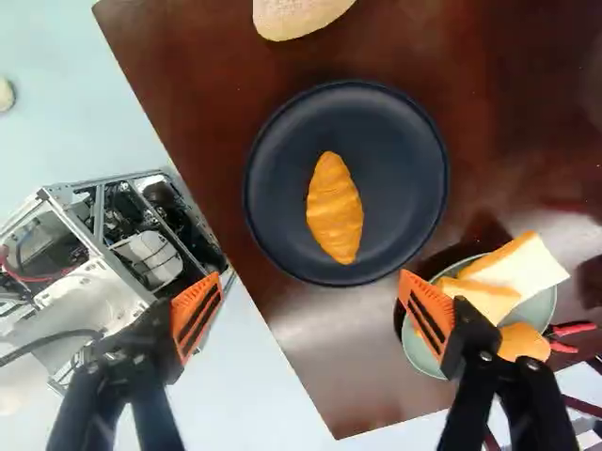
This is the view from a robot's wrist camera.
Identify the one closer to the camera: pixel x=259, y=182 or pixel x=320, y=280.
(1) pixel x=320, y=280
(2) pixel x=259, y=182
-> 2
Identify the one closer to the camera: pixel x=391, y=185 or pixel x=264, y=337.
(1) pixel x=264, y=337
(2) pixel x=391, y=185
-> 2
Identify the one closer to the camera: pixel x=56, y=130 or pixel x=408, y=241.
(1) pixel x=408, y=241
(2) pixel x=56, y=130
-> 1
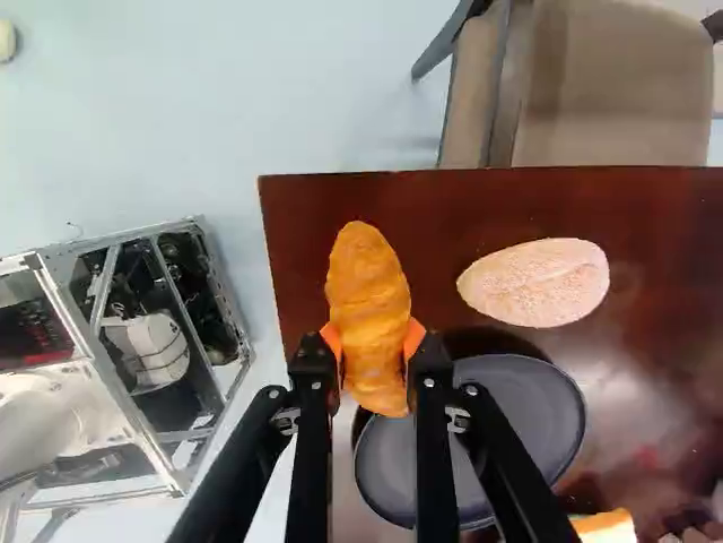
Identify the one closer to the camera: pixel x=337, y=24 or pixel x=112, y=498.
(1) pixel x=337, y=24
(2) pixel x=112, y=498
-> 2
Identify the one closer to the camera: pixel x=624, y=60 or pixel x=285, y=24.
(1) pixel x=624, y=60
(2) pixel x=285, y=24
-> 1
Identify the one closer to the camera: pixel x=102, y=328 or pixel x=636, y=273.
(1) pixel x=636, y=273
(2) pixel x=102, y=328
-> 1
